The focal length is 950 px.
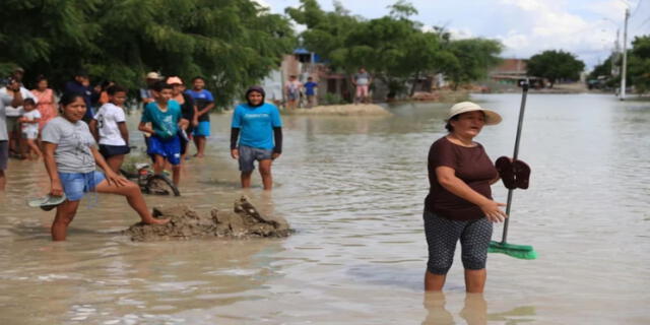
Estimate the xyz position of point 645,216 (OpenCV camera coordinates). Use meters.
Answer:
(3.37, 0.57, 10.01)

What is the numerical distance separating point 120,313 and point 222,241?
100 inches

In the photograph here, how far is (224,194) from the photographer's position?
12.0m

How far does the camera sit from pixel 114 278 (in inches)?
269

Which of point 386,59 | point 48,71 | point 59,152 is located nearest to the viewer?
point 59,152

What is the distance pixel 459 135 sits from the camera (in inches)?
230

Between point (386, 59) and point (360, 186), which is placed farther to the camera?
point (386, 59)

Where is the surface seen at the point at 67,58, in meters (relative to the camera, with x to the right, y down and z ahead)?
(-5.04, -2.04, 18.64)

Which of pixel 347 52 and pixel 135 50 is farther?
pixel 347 52

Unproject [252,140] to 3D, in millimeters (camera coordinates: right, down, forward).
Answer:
(-917, -276, 12031)

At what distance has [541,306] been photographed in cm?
612

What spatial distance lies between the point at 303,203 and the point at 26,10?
7467 mm

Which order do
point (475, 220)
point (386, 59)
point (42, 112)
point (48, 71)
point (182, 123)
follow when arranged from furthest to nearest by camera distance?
point (386, 59), point (48, 71), point (42, 112), point (182, 123), point (475, 220)

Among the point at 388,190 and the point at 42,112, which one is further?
the point at 42,112

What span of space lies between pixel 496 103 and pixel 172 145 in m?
51.6

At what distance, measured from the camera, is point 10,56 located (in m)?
16.1

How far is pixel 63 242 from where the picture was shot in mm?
8305

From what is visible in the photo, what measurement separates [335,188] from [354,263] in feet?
16.9

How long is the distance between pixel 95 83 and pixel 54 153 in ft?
35.9

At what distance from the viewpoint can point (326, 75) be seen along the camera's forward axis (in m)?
67.5

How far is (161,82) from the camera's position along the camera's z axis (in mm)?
11273

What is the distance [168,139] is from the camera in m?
11.5

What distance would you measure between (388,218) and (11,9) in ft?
29.0
